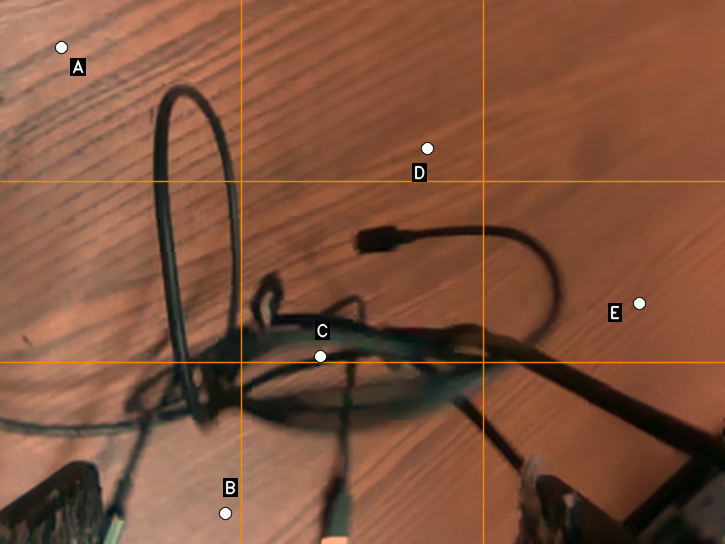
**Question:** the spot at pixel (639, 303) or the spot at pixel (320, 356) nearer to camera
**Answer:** The spot at pixel (320, 356).

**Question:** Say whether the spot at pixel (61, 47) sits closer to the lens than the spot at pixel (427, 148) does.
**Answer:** Yes.

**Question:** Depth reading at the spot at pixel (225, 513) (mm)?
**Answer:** 366 millimeters.

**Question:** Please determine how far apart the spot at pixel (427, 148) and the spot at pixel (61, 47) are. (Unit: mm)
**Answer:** 203 millimeters.

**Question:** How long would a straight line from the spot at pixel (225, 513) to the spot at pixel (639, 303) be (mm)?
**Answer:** 350 millimeters.

